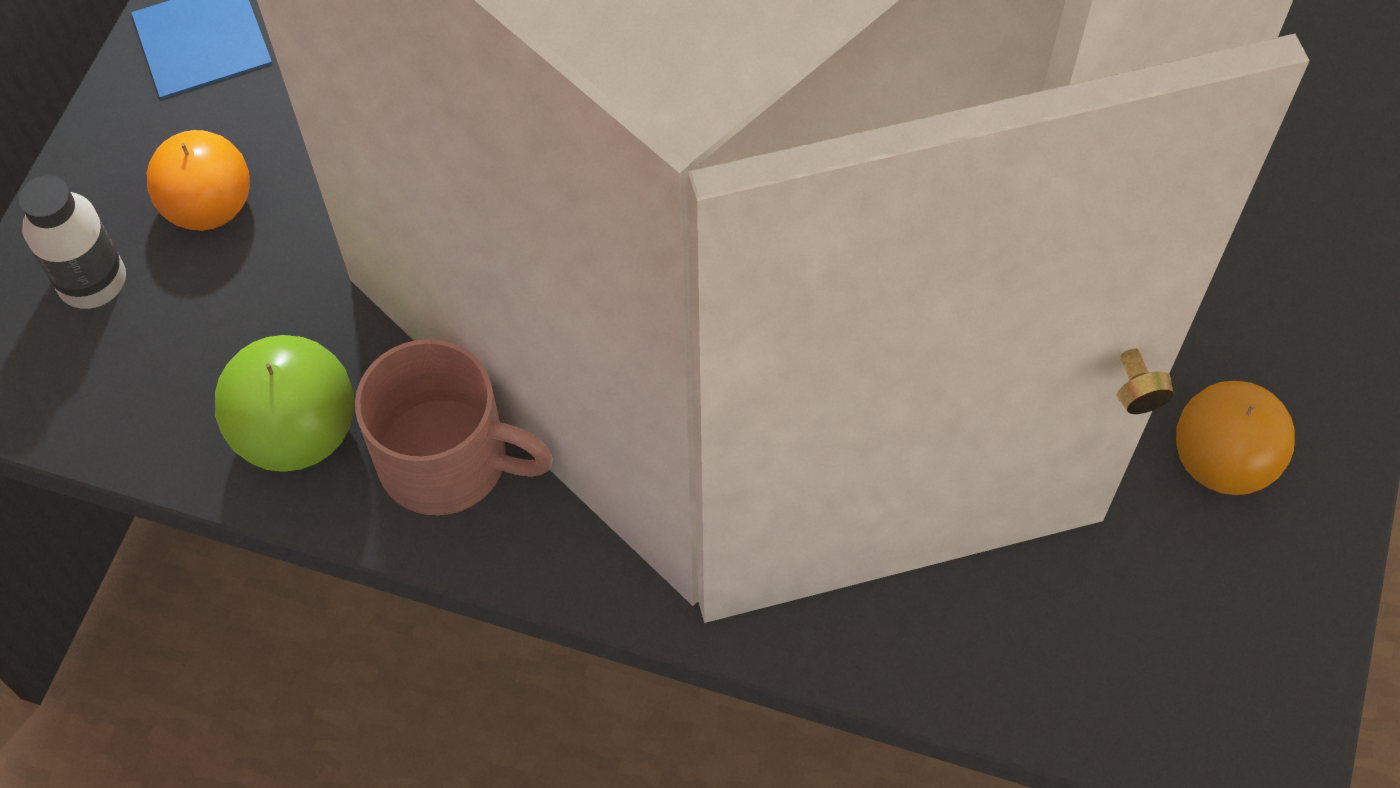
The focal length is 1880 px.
> Say the depth of the mug seen at (x=434, y=418).
approximately 1170 millimeters
> How far from the camera would you say the bottle seen at (x=70, y=243) is?
approximately 1153 millimeters
> Quick one: depth of the tile seen at (x=199, y=42)?
approximately 1310 millimeters
> At what distance from the camera does the point at (x=777, y=730) appear?
approximately 1716 millimeters
> Need depth of the point at (x=1232, y=256) from the camera.
approximately 1225 millimeters
